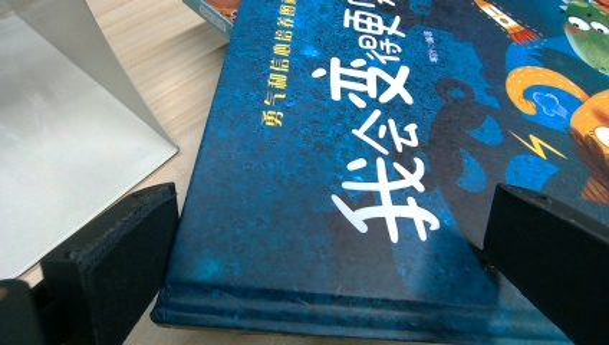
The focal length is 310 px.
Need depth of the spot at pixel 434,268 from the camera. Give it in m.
About 0.082 m from the camera.
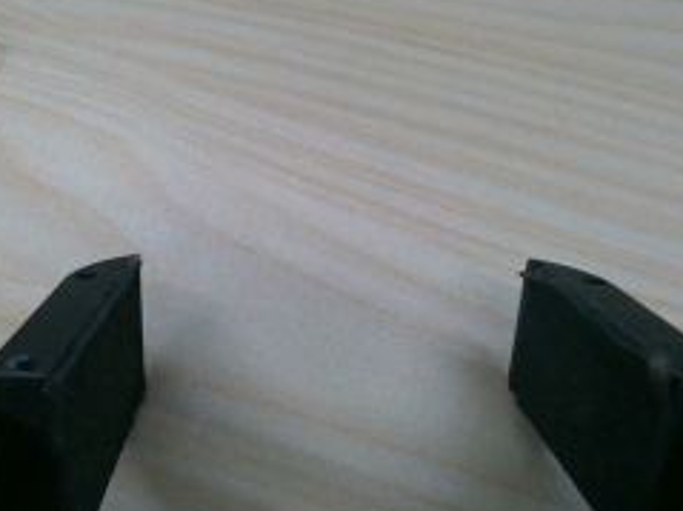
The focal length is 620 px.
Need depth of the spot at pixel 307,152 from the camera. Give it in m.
About 0.132 m from the camera.
